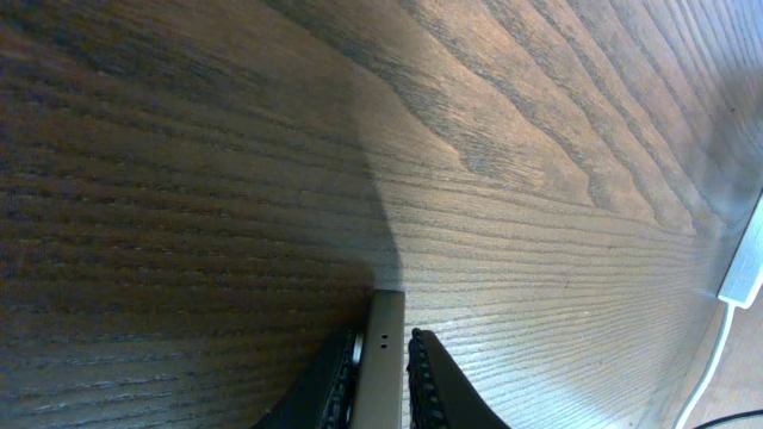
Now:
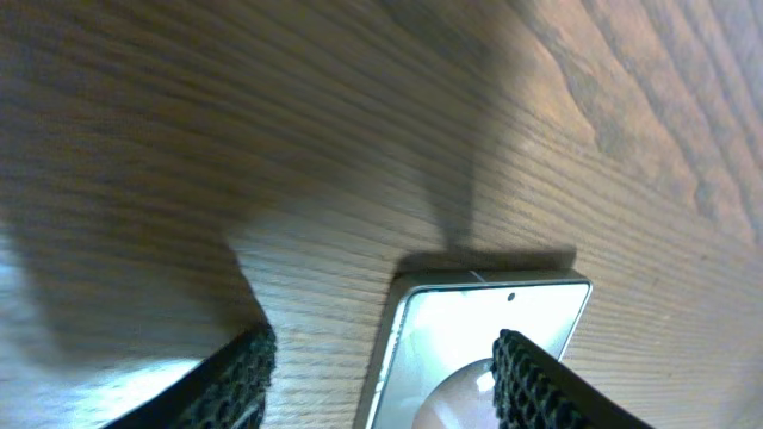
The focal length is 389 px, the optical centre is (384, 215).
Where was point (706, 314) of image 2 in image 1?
[624, 295]
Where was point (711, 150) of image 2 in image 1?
[595, 142]
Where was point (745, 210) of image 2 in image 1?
[640, 191]
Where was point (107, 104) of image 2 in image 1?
out of view
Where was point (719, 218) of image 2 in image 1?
[618, 205]
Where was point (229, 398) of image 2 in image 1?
on the gripper
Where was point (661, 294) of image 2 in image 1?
[576, 294]
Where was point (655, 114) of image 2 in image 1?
[526, 118]
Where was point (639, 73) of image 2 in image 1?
[496, 77]
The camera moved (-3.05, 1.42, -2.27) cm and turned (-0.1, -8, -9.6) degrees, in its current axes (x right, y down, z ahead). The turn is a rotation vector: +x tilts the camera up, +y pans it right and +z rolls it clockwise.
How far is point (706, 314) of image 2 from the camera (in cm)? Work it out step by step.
Same point in image 1: (624, 295)
Lens distortion: small
Without the rotation = (624, 295) rotated by (0.1, 8, 9.6) degrees = (687, 350)
Disparity in y = 350 - 314 = 36 px
Pixels from centre = 350 - 215 = 135 px
Depth = (focal length * move down - pixels from centre * move ahead) / disparity = (389 * 1.42 - 135 * (-2.27)) / 36 = (552.38 - (-306.45)) / 36 = 858.83 / 36 = 23.9 cm
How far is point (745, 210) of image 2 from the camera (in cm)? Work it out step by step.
Same point in image 1: (640, 191)
Lens distortion: small
Without the rotation = (640, 191) rotated by (0.1, 8, 9.6) degrees = (727, 240)
Disparity in y = 240 - 210 = 30 px
Pixels from centre = 240 - 215 = 25 px
Depth = (focal length * move down - pixels from centre * move ahead) / disparity = (389 * 1.42 - 25 * (-2.27)) / 30 = (552.38 - (-56.75)) / 30 = 609.13 / 30 = 20.3 cm
